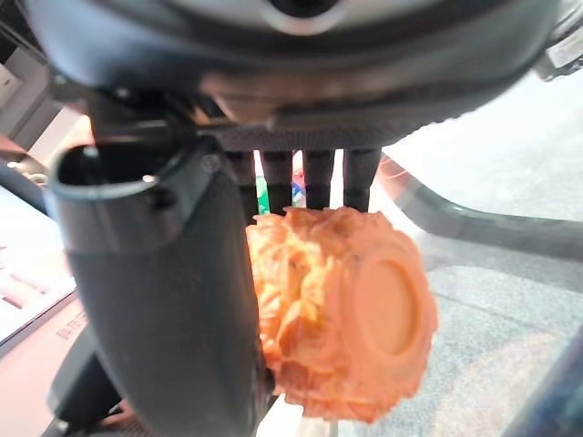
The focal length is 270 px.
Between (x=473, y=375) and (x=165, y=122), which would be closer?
(x=165, y=122)

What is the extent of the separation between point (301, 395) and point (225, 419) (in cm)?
3.2

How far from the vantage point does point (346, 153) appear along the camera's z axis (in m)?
0.111

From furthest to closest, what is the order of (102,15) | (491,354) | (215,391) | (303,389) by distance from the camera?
(491,354)
(303,389)
(215,391)
(102,15)

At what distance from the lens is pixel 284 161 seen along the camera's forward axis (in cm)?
12.0

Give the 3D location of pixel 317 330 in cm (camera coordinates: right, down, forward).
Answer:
(0.9, 3.5, 9.1)

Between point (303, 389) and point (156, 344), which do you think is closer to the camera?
point (156, 344)

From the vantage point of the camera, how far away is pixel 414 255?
0.113m

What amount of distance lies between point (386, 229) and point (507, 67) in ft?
0.231

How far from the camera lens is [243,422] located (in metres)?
0.072

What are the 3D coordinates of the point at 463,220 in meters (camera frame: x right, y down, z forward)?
(0.361, -0.010, 0.577)

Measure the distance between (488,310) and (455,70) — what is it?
1.848 ft

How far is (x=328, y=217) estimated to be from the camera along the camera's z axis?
11.4cm

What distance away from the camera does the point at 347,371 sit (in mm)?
95

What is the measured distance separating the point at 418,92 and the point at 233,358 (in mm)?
67

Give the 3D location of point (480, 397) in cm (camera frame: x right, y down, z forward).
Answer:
(29.6, 27.0, 42.7)

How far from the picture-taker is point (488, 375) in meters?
0.433

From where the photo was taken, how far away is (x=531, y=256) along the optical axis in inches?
18.30

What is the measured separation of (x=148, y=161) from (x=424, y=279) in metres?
0.107

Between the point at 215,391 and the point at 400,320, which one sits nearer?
the point at 215,391

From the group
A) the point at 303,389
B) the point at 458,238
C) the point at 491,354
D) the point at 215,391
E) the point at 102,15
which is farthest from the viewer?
the point at 458,238

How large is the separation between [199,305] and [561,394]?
17.6cm

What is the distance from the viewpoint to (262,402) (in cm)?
8.0
